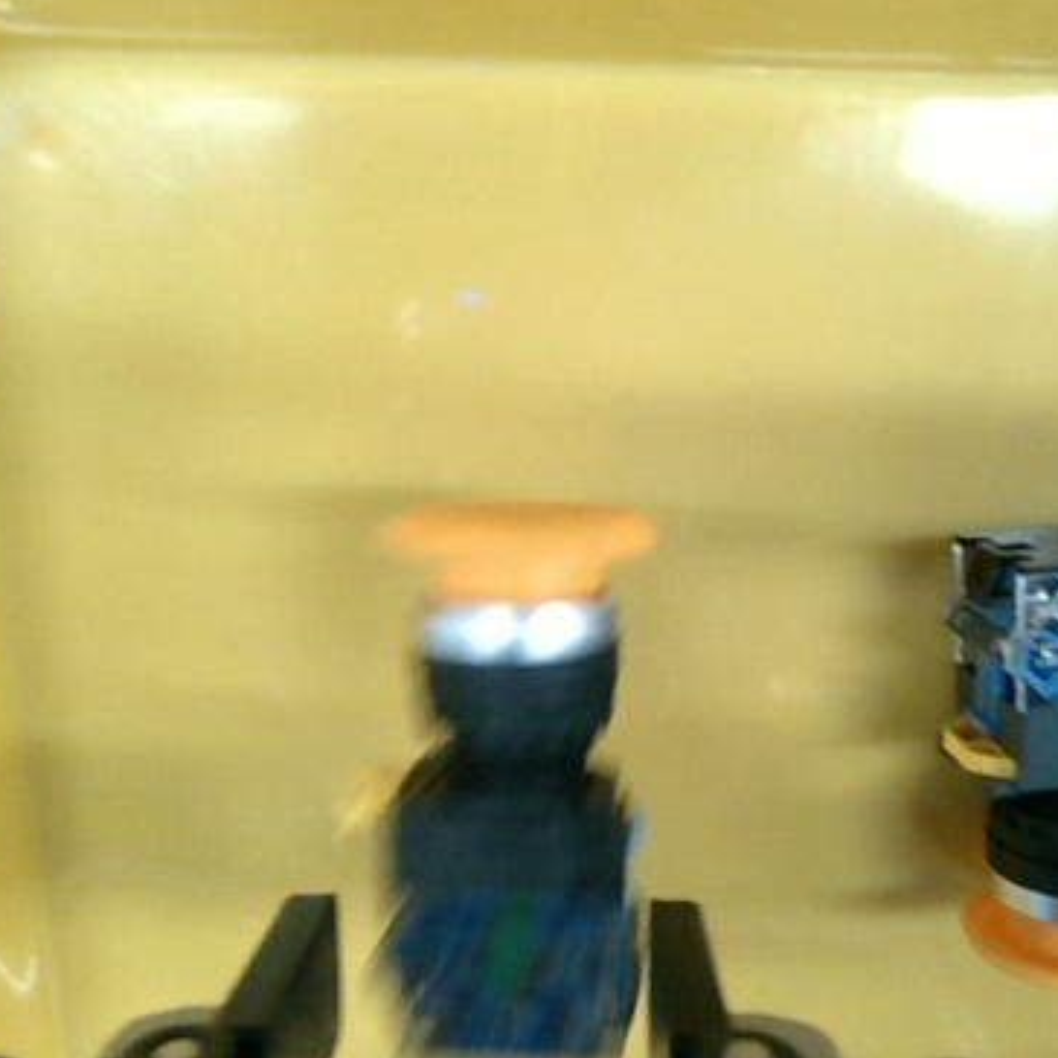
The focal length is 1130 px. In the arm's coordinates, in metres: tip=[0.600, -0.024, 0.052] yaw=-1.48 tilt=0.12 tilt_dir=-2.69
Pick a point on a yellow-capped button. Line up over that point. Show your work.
Yellow-capped button: pixel (507, 815)
Where the gripper would land: (497, 963)
Error right in the image ≈ 0.002 m
Error up in the image ≈ 0.021 m
Image right, in the arm's axes = (cos(yaw), sin(yaw)) = (cos(-1.48), sin(-1.48)) = (0.091, -0.996)
Image up, in the arm's axes = (-sin(yaw), cos(yaw)) = (0.996, 0.091)
Move = error right * image right + error up * image up = 0.002 * (0.091, -0.996) + 0.021 * (0.996, 0.091) = (0.021, 0.000) m
Goal = tip + move = (0.600, -0.024) + (0.021, 0.000) = (0.621, -0.024) m
Length of the move = sqrt(0.021^2 + 0.000^2) = 0.021 m
Already lined up (within 0.02 m)? 0.021 >= 0.02, so no
